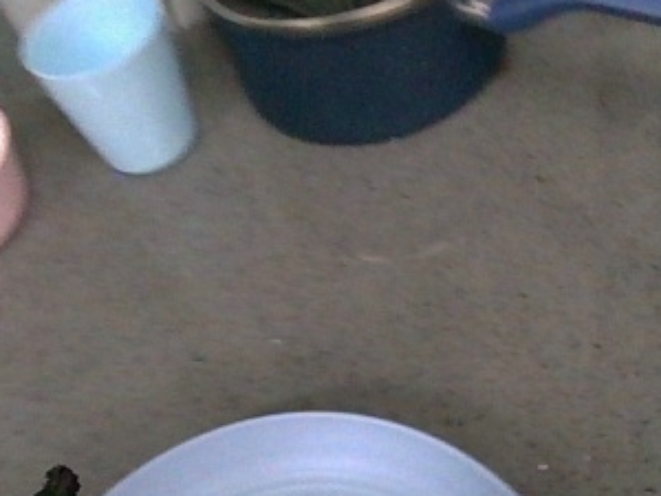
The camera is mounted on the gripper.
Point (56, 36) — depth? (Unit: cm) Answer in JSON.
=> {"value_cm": 50.6}
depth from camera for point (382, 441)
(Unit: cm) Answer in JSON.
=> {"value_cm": 34.3}
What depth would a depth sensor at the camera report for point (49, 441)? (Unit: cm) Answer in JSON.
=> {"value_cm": 41.2}
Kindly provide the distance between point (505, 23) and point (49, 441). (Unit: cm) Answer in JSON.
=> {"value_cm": 29.8}
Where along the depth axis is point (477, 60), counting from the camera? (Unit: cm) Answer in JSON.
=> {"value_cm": 47.9}
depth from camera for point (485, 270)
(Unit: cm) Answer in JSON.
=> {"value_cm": 41.8}
